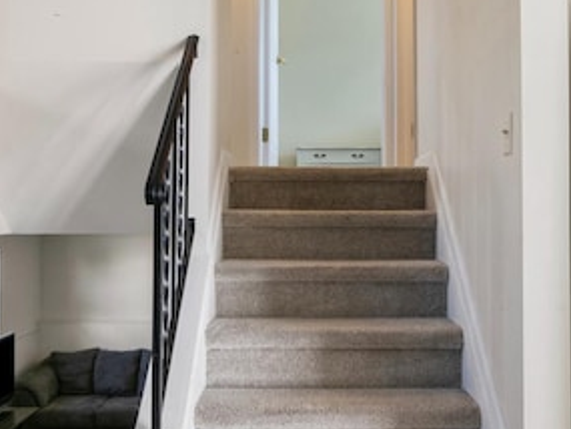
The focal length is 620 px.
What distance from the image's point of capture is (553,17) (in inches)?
65.7

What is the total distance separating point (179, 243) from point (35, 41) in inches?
43.1

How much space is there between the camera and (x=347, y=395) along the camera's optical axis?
6.99 ft

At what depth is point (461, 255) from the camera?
7.65 ft

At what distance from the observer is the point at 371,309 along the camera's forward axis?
250cm

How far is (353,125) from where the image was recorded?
7.60 meters

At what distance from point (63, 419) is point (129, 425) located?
0.61 metres

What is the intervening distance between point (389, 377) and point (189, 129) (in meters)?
1.21

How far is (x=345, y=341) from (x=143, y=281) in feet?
15.2

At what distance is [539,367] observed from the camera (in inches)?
64.8

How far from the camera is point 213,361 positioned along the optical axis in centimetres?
225

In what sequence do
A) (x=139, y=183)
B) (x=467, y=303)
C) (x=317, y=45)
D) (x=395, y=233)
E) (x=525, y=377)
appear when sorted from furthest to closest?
(x=317, y=45) > (x=139, y=183) > (x=395, y=233) > (x=467, y=303) > (x=525, y=377)

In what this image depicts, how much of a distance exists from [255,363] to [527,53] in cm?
137

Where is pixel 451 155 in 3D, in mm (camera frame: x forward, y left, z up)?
(2529, -688, 241)

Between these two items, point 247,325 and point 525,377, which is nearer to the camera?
point 525,377

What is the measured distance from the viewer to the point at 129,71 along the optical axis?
267cm

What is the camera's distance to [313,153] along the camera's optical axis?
7546mm

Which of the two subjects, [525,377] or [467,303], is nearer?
[525,377]

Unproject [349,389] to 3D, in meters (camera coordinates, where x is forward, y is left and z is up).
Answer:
(2.21, -0.23, -0.63)

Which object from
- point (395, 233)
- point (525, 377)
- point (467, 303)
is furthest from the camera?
point (395, 233)

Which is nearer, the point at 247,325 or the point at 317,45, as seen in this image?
the point at 247,325

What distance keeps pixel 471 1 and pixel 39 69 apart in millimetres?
1755

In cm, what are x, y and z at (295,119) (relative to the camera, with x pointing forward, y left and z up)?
(762, -14, 116)
